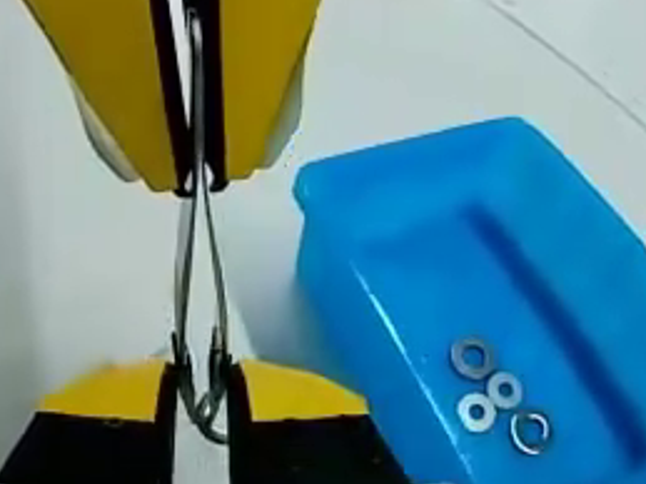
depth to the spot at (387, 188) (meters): 0.211
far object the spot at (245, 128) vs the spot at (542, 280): spot at (542, 280)
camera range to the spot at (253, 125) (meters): 0.068
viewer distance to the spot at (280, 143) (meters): 0.073
